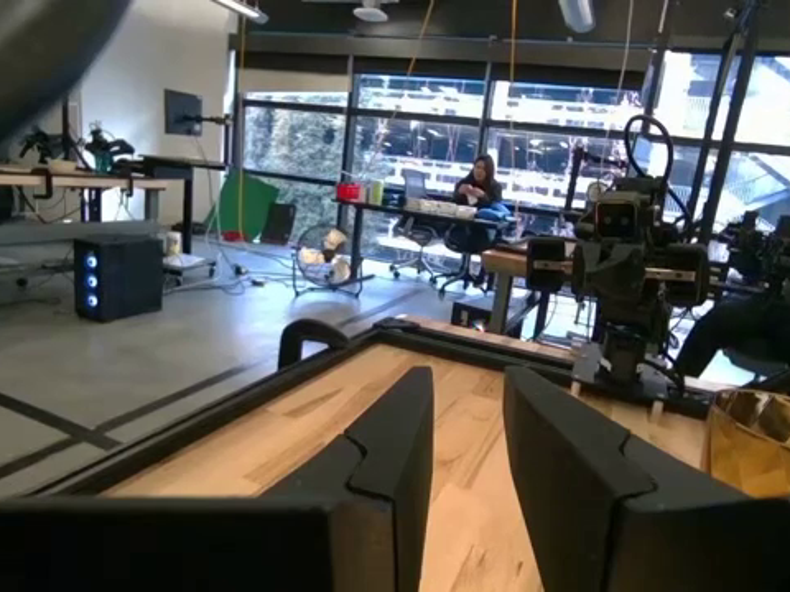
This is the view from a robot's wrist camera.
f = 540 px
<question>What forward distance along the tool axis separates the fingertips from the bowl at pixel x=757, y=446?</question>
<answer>138 mm</answer>
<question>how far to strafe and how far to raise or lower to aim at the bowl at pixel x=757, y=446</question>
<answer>164 mm right, 110 mm down</answer>
